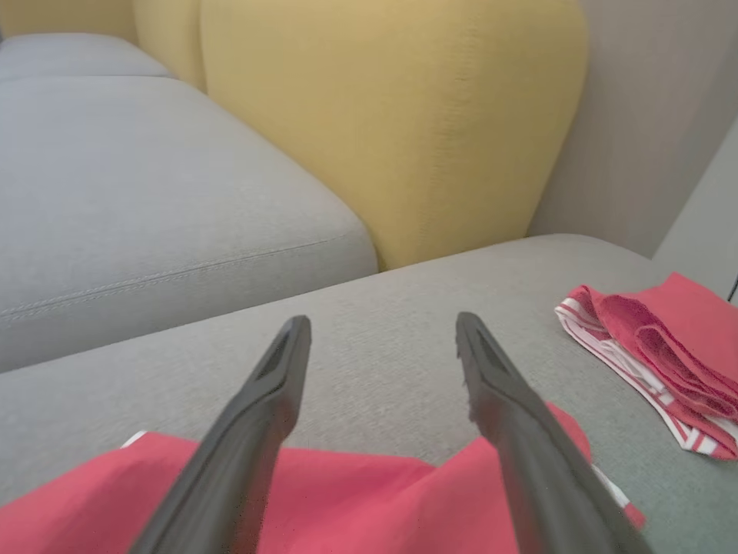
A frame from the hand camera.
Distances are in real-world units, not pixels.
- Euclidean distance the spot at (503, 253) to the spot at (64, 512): 18.9 inches
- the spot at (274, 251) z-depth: 19.2 inches
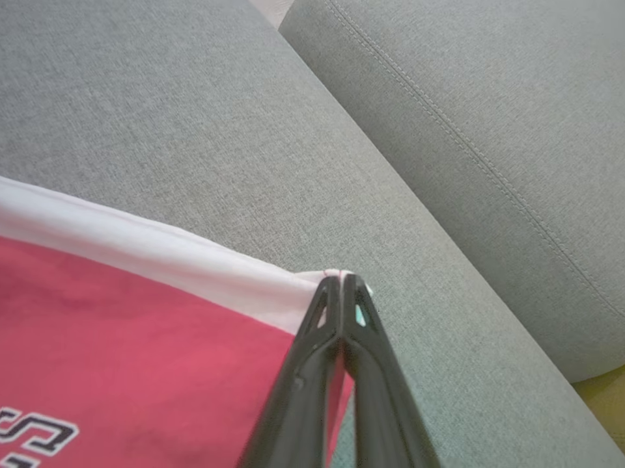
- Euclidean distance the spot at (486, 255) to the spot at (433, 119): 5.8 inches
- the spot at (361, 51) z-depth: 13.7 inches
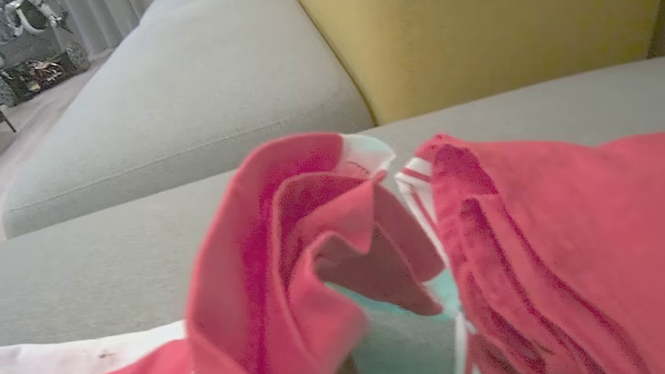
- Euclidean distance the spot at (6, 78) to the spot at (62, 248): 124.7 inches
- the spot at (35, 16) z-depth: 109.1 inches
